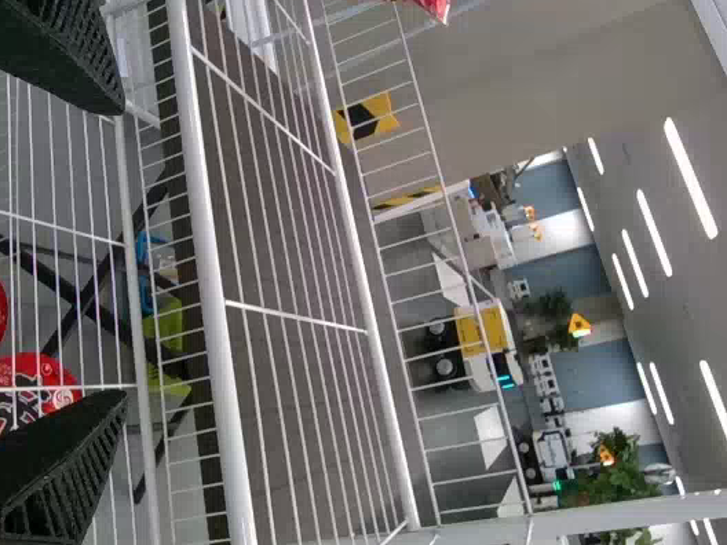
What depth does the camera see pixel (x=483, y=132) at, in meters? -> About 1.953m.
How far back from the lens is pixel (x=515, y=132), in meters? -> About 2.005m.
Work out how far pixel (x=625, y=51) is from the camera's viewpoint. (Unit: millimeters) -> About 1636mm.
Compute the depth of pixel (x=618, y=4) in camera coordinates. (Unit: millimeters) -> About 1479mm.
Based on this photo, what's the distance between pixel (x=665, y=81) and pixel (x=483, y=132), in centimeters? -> About 62.8cm.
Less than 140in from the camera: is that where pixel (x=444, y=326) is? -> No.
